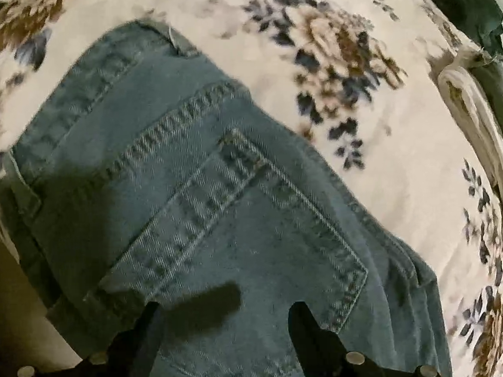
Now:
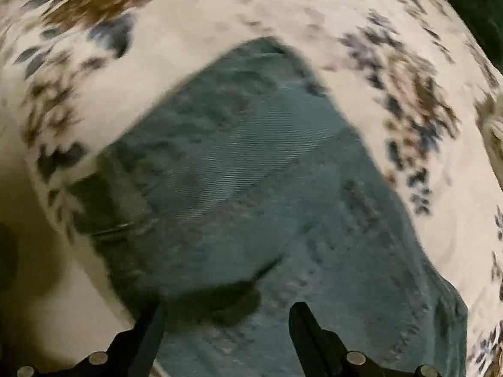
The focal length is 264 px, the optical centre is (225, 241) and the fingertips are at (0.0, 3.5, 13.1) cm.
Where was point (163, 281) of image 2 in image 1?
[52, 258]
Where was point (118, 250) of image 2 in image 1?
[23, 236]
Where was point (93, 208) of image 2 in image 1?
[4, 202]
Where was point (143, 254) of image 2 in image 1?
[35, 236]
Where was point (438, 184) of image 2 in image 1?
[373, 135]
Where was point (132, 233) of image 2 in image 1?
[26, 218]
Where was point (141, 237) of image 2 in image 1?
[32, 221]
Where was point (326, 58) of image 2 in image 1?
[224, 27]
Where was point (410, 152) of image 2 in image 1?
[330, 103]
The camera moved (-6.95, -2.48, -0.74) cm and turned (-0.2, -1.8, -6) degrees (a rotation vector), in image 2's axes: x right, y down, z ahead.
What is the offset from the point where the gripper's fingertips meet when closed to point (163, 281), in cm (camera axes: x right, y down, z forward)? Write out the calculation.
In image 1: (52, 258)
Lens distortion: too large to triangulate
Depth by eye ≈ 15.4 cm
Right of the camera = (x - centre x) × depth / focal length = (163 - 225) × 15.4 / 264 = -3.6 cm
Down from the camera = (y - centre y) × depth / focal length = (281 - 241) × 15.4 / 264 = 2.3 cm
From the fingertips = (right, down, depth) - fingertips = (-3.6, 2.3, 15.4) - (0.0, 3.5, 13.1) = (-3.6, -1.2, 2.3) cm
Would closing now pinch that exact spot? no
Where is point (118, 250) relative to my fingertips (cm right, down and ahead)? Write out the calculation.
In image 1: (23, 236)
Lens distortion: too large to triangulate
Depth by eye ≈ 15.6 cm
Right of the camera ≈ -6.7 cm
Down from the camera ≈ 0.5 cm
From the fingertips = (right, down, depth) - fingertips = (-6.7, 0.5, 15.6) - (0.0, 3.5, 13.1) = (-6.7, -3.0, 2.5) cm
Would closing now pinch that exact spot? no
